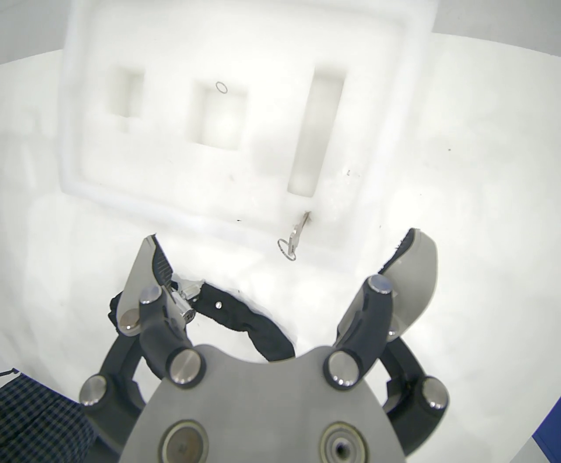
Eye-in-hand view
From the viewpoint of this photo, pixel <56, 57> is 228 mm away.
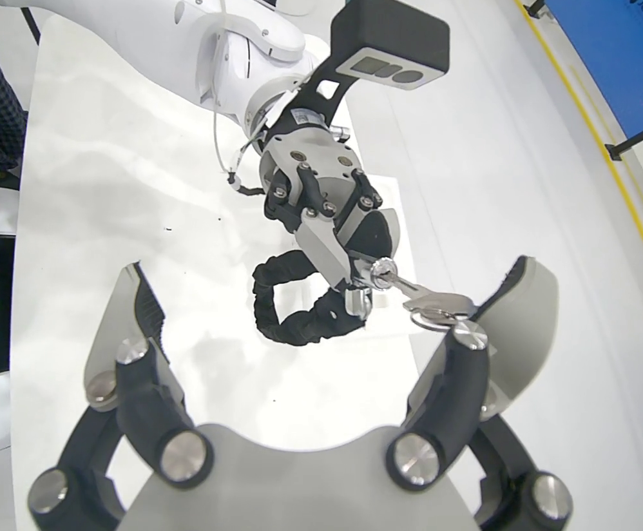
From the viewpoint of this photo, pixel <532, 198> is 1802 mm away.
